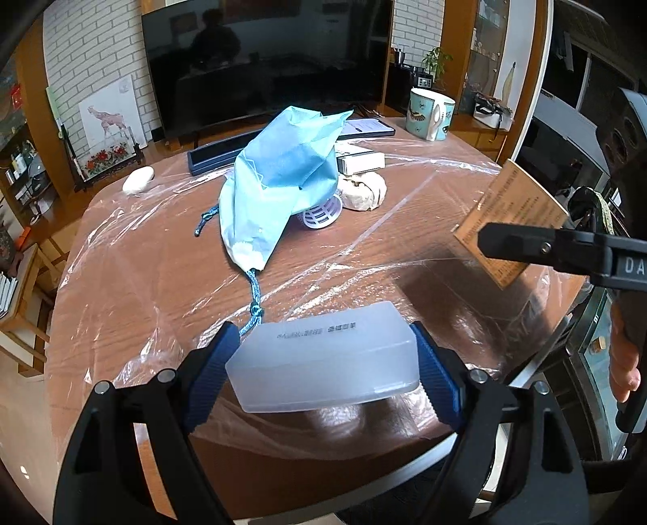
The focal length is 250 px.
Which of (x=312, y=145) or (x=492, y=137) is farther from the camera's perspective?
(x=492, y=137)

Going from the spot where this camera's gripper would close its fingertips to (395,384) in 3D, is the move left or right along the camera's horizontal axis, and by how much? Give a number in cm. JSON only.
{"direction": "right", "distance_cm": 3.0}

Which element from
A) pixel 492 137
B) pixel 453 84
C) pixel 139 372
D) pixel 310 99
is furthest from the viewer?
pixel 492 137

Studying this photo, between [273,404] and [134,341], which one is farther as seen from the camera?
[134,341]

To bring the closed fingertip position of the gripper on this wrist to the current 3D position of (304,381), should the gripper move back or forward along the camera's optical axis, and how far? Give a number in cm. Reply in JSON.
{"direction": "back", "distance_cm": 4.3}

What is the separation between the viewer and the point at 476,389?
0.062 m

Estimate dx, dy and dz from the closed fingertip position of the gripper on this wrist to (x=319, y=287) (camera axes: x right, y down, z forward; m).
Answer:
(-0.001, -0.017, 0.057)

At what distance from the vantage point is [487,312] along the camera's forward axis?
0.172 metres

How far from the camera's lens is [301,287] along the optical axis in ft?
0.615

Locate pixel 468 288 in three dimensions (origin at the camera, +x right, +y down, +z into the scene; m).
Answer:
(0.128, 0.022, 0.187)

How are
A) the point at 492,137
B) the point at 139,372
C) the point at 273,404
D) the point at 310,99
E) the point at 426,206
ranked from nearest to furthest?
the point at 273,404 → the point at 139,372 → the point at 426,206 → the point at 310,99 → the point at 492,137

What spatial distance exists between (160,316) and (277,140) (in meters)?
0.159

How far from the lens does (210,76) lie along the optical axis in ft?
2.652

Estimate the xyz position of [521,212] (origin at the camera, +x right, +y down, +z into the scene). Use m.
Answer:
(0.105, -0.027, 0.096)

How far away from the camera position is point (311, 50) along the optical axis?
34.90 inches

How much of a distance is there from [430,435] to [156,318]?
8.51 inches

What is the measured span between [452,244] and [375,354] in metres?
0.176

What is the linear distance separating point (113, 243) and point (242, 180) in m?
0.196

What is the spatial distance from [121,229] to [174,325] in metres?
0.170

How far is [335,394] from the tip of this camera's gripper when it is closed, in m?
0.047

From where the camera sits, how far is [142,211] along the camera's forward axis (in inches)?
9.62

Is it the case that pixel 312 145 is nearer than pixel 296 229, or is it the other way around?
pixel 312 145

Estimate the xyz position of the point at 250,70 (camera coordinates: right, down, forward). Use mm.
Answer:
(-330, -909, 872)

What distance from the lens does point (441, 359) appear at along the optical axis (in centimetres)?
8.0

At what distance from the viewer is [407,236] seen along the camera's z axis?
0.223 m

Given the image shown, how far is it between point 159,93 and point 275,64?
56.5 cm

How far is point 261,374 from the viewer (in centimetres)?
8.9
